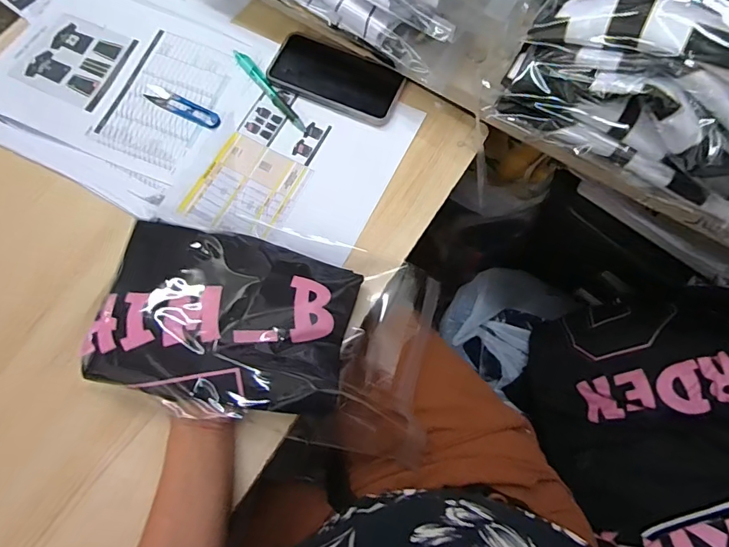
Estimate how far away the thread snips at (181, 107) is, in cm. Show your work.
Edges: (146, 90), (219, 125)
Real size across the line of sight ~ 10.1 cm
Apparent size = sqrt((219 - 146)**2 + (125 - 90)**2) = 81 px
Focal length ~ 450 px
Depth = focal length * real size / apparent size = 450 * 10.1 / 81 = 56.1 cm
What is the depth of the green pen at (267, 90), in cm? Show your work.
Edges: (234, 50), (305, 131)
Real size across the line of sight ~ 13.5 cm
Apparent size = sqrt((305 - 234)**2 + (131 - 50)**2) = 108 px
Depth = focal length * real size / apparent size = 450 * 13.5 / 108 = 56.2 cm
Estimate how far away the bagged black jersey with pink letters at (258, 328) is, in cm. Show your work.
Edges: (98, 310), (417, 373)
Real size across the line of sight ~ 34.1 cm
Apparent size = sqrt((417 - 98)**2 + (373 - 310)**2) = 325 px
Depth = focal length * real size / apparent size = 450 * 34.1 / 325 = 47.2 cm
